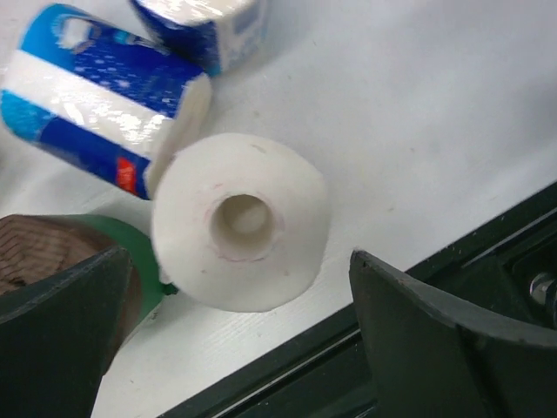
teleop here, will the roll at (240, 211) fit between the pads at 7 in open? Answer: yep
